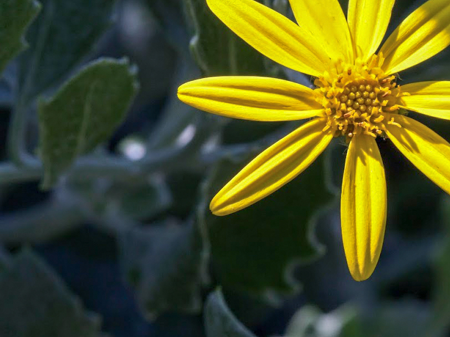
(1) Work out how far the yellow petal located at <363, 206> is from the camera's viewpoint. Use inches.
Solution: About 4.4 inches.
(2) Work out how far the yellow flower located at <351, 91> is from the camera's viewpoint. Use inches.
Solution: About 4.6 inches.
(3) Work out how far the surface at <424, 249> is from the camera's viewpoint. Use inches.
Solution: About 7.6 inches.
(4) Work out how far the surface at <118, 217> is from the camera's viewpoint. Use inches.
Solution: About 6.5 inches.
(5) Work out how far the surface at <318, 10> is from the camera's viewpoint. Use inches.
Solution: About 4.4 inches.
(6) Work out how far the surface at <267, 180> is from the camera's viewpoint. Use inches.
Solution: About 4.3 inches.
